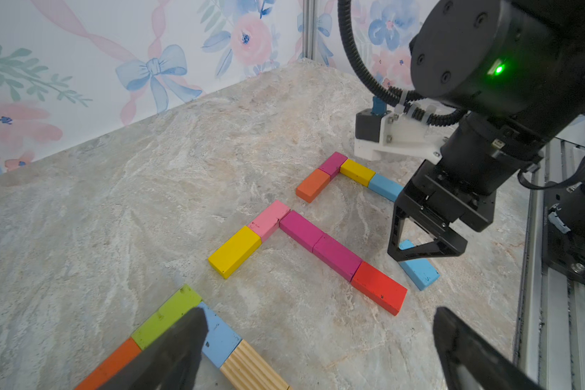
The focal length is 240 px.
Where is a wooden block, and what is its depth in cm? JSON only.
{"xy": [234, 252], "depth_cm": 30.0}
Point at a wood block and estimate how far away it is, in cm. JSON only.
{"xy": [383, 290], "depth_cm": 27.9}
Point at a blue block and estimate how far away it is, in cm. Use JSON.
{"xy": [418, 268], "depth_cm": 30.2}
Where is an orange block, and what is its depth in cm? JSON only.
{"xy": [128, 350], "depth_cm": 22.4}
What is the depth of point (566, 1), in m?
0.113
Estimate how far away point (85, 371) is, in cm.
22.3
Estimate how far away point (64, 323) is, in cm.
24.8
